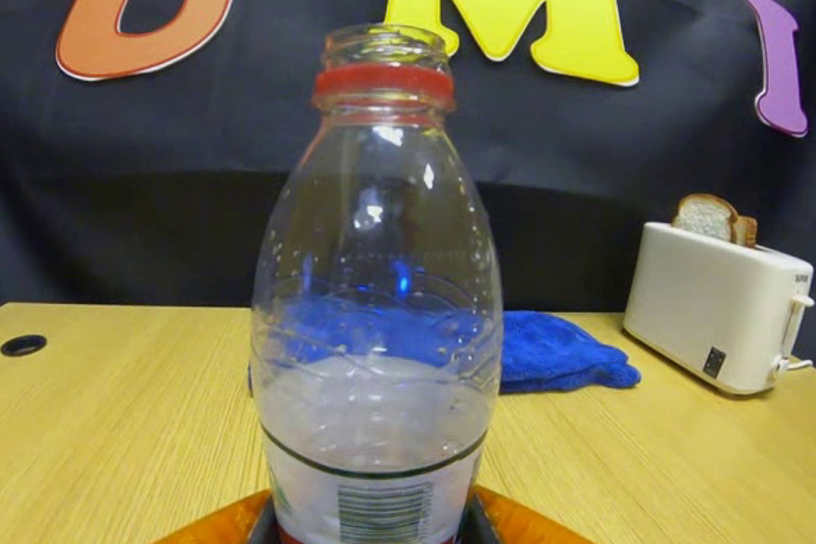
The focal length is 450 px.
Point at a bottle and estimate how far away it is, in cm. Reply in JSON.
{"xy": [375, 322], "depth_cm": 8.4}
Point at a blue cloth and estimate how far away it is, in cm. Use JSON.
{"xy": [555, 361], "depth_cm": 33.9}
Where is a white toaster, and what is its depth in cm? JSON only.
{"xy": [717, 299], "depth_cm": 31.6}
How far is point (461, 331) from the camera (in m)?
0.089
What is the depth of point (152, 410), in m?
0.287
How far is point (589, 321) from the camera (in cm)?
49.8
